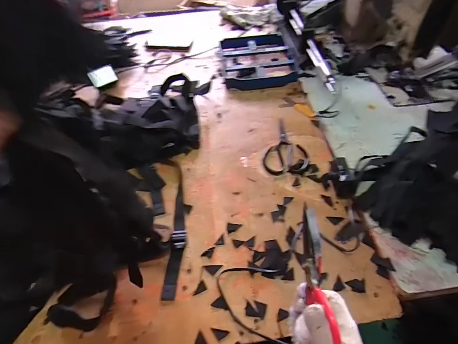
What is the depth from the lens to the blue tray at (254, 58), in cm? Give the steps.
Edges: (220, 62), (294, 62)
Actual span parallel to the image plane ≈ 22.7 cm
Apparent span = 294 − 220 = 74 px
Focal length ≈ 270 px
Distance = focal length × actual span / apparent span = 270 × 22.7 / 74 = 82.8 cm
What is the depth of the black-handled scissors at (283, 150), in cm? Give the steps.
Edges: (280, 118), (280, 175)
Actual span parallel to the image plane ≈ 13.5 cm
Apparent span = 175 − 118 = 57 px
Distance = focal length × actual span / apparent span = 270 × 13.5 / 57 = 63.9 cm
